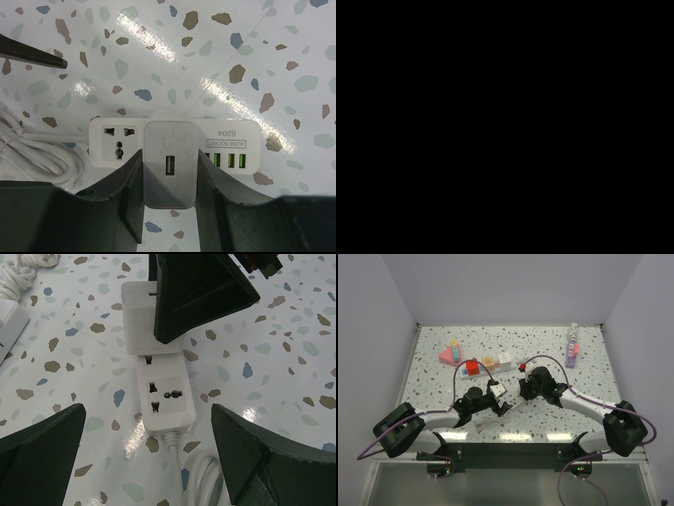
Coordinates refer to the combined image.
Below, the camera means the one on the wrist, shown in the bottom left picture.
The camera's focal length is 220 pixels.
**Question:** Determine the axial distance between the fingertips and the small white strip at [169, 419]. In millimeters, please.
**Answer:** 19 mm.

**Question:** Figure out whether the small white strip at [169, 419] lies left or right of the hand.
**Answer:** Right.

